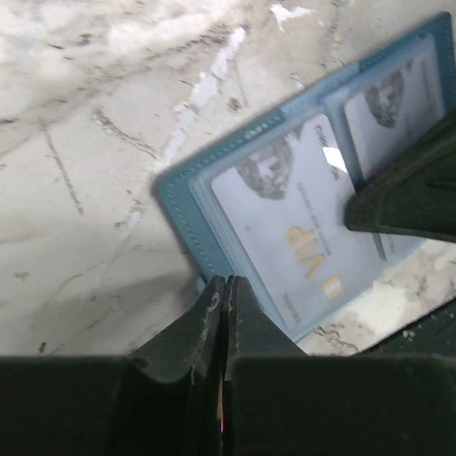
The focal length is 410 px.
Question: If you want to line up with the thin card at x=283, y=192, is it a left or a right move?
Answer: I'm going with right.

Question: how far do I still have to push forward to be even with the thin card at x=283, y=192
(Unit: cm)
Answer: 4.1 cm forward.

